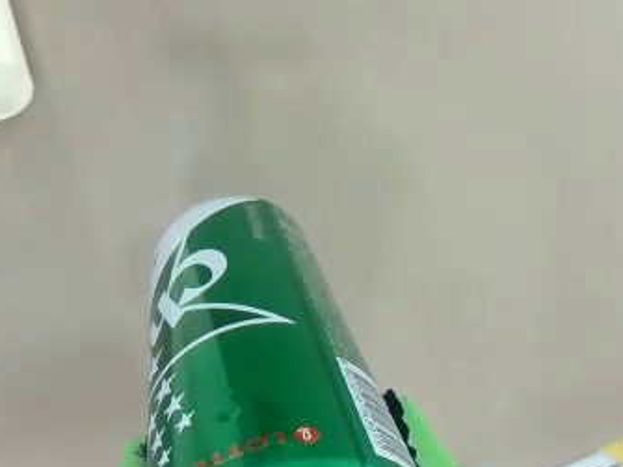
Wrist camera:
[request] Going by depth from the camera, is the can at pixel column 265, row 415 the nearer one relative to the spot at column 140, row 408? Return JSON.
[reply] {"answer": true}
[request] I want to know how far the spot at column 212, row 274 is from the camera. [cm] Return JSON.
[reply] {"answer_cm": 15.9}
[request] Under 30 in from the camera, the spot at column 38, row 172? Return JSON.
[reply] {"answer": true}
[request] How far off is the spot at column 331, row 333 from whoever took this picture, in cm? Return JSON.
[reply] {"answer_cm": 13.8}
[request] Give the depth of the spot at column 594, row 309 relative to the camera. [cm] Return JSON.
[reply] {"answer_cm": 43.7}
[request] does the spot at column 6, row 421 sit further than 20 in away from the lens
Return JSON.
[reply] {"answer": false}
